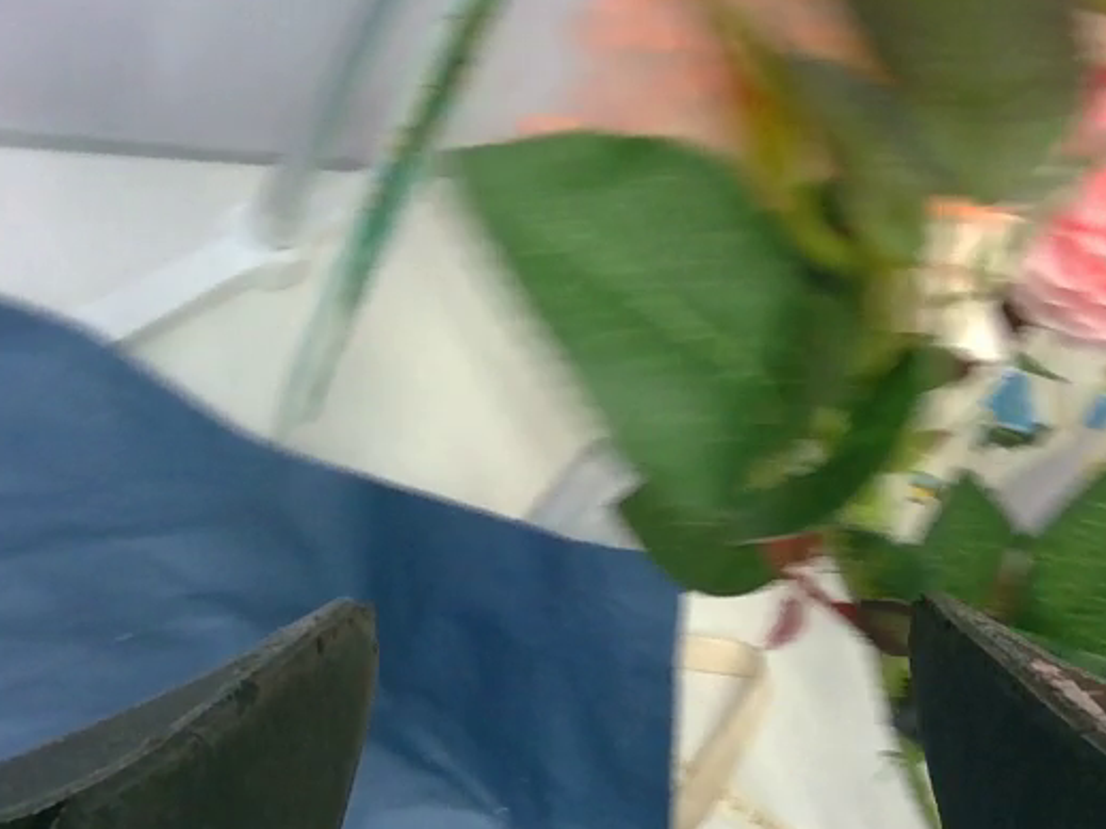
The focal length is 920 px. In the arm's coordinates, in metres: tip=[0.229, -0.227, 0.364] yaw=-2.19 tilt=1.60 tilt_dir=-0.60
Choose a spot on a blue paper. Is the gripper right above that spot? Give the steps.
Blue paper: at (22, 540)
Going straight down, the gripper lands at: (636, 615)
Offset right in the picture ≈ -0.144 m
Offset up in the picture ≈ 0.197 m
Picture right, in the arm's axes = (cos(yaw), sin(yaw)) = (cos(-2.19), sin(-2.19)) = (-0.580, -0.814)
Picture up, in the arm's axes = (-sin(yaw), cos(yaw)) = (0.814, -0.580)
Move = offset right * picture right + offset up * picture up = -0.144 * (-0.580, -0.814) + 0.197 * (0.814, -0.580) = (0.244, 0.003) m
New position = tip + move = (0.229, -0.227) + (0.244, 0.003) = (0.473, -0.224) m
Length of the move = sqrt(0.244^2 + 0.003^2) = 0.244 m
Lined up (within 0.02 m)? 0.244 >= 0.02, so no
